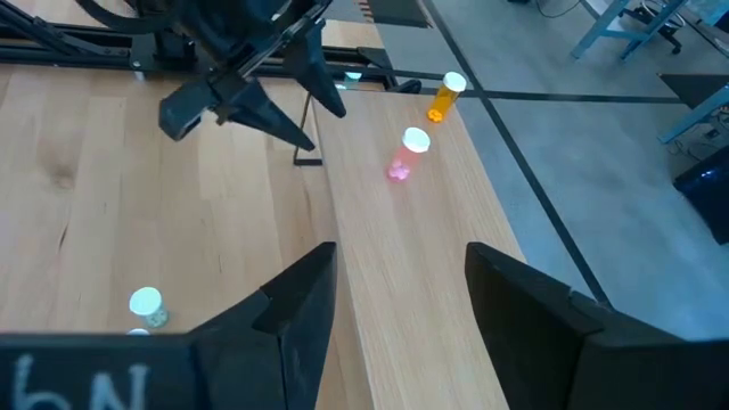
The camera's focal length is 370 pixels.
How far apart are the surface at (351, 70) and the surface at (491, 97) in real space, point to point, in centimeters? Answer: 189.8
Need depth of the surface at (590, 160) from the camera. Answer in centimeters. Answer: 226.2
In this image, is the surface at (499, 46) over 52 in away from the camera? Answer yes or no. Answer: Yes
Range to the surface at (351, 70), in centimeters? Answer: 69.6
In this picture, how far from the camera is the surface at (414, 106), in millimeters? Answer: 478
